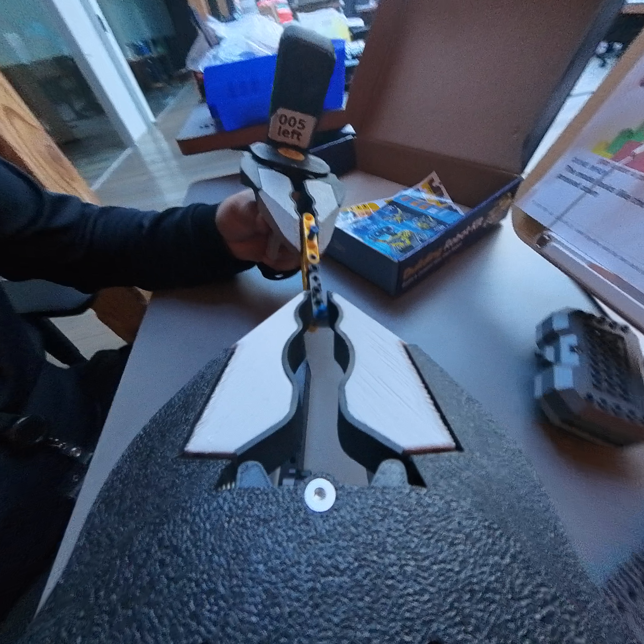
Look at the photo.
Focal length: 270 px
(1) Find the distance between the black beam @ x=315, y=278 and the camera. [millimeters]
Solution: The depth is 147 mm.
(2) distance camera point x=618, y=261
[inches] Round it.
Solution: Looks like 8 in.
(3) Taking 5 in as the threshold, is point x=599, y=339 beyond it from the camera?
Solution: Yes.
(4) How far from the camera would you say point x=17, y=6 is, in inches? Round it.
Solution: Point x=17, y=6 sits about 110 in away.
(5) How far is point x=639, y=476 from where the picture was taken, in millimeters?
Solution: Roughly 184 mm from the viewpoint.
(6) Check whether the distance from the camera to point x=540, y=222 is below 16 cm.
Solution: No.
